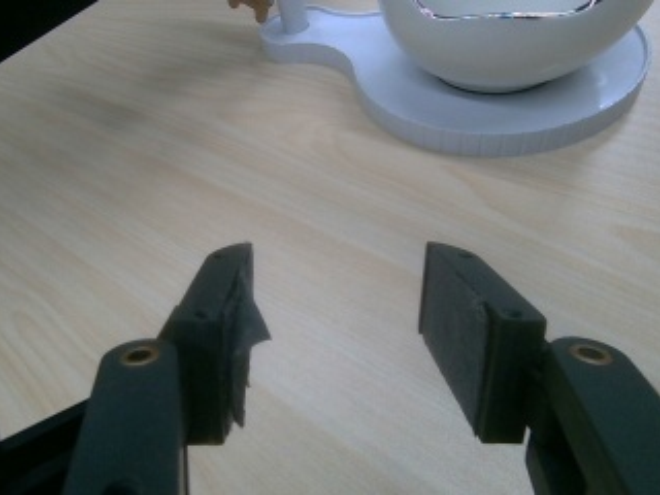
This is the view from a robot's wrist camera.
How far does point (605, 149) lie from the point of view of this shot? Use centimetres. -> 24 cm.
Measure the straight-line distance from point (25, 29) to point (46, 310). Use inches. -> 19 in.
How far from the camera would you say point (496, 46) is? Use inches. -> 8 in.
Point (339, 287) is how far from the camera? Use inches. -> 8 in.
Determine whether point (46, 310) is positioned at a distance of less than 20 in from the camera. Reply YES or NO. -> YES.
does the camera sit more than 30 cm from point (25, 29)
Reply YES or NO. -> YES.
